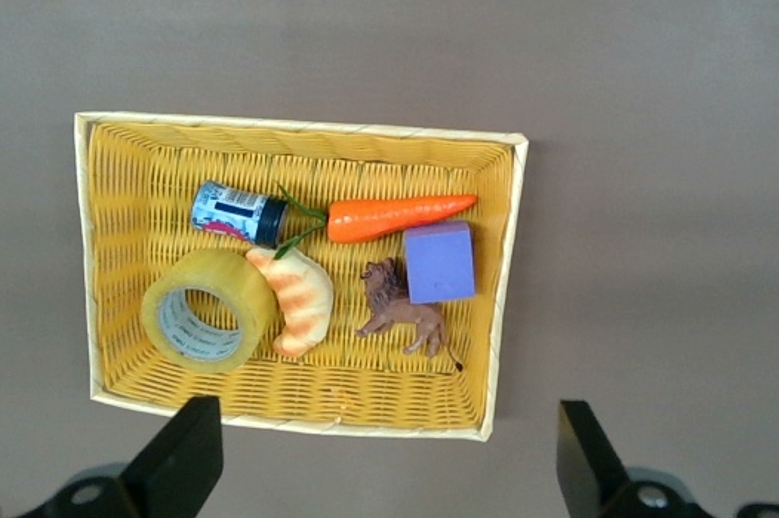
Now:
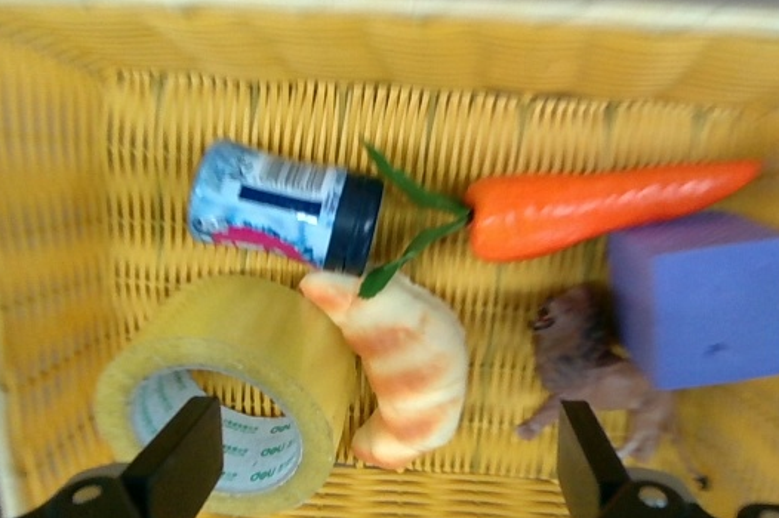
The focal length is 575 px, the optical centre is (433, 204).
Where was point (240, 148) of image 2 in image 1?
[217, 184]
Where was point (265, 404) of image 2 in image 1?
[227, 323]
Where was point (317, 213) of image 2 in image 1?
[251, 216]
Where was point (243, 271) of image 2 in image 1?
[218, 248]
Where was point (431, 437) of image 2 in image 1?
[310, 333]
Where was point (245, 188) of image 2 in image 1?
[217, 203]
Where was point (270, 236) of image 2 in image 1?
[229, 226]
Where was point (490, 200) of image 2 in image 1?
[336, 212]
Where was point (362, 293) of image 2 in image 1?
[275, 258]
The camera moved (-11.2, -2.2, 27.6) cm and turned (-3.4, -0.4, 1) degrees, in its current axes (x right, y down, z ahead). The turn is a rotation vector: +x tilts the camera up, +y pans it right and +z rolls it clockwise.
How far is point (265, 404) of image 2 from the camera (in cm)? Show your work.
Same point in image 1: (227, 323)
Lens distortion: small
With the camera's turn undone = (227, 323) rotated by (3.4, 0.4, -1) degrees = (235, 291)
Disparity in y = 291 - 404 = -113 px
Pixels from centre = 291 - 204 = 87 px
Depth = (focal length * move down - pixels from centre * move ahead) / disparity = (575 * (-2.2) - 87 * 27.6) / (-113) = (-1265 - 2401.2) / (-113) = -3666.2 / (-113) = 32.4 cm
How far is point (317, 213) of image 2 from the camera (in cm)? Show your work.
Same point in image 1: (251, 216)
Lens distortion: small
With the camera's turn undone = (251, 216) rotated by (3.4, 0.4, -1) degrees = (255, 185)
Disparity in x = 255 - 317 = -62 px
Pixels from centre = 255 - 433 = -178 px
Depth = (focal length * move right - pixels from centre * move ahead) / disparity = (575 * (-11.2) - (-178) * 27.6) / (-62) = (-6440 - (-4912.8)) / (-62) = -1527.2 / (-62) = 24.6 cm
